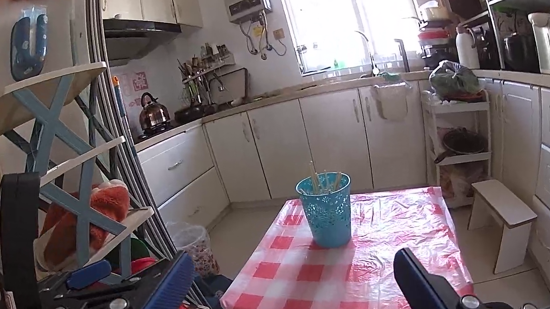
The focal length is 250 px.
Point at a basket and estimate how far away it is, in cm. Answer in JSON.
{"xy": [326, 211], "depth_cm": 55.2}
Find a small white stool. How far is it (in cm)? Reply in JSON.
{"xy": [495, 200], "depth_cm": 79.0}
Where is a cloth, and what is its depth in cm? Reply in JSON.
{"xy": [309, 306], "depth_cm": 43.5}
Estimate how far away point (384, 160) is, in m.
1.480
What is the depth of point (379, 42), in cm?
165.9
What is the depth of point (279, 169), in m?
1.710
